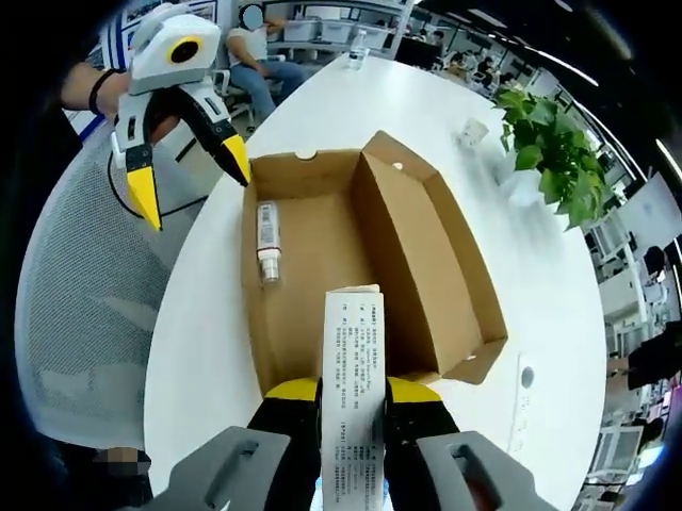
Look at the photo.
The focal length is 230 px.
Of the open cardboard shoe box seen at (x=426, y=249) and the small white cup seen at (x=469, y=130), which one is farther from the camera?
the small white cup

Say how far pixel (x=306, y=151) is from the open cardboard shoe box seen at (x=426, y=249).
approx. 11.7 inches

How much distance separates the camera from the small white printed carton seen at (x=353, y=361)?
approx. 3.6 inches

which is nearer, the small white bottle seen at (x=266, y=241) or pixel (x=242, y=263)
pixel (x=242, y=263)

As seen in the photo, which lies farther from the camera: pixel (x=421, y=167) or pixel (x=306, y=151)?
pixel (x=306, y=151)

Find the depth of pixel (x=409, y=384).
approx. 3.6 inches

